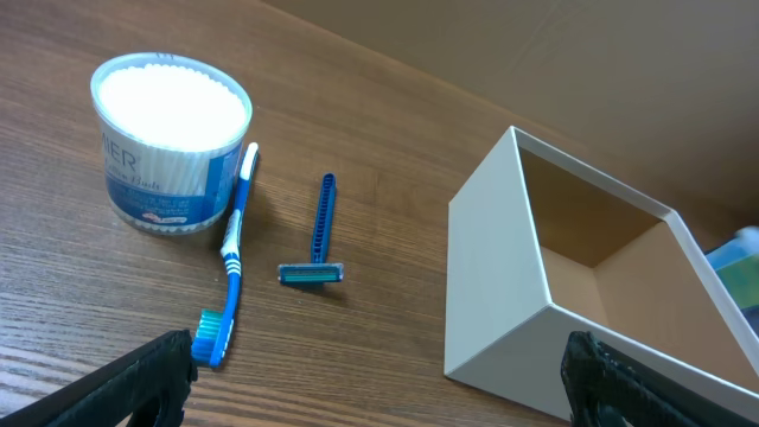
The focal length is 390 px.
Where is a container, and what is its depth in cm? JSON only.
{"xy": [167, 183], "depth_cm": 21.3}
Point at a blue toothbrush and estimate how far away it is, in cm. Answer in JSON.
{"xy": [215, 327], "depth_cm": 21.6}
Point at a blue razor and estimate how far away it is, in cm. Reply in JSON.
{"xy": [299, 274], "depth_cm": 25.6}
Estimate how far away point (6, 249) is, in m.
0.203
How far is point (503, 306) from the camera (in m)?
0.239
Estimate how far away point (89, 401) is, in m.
0.063
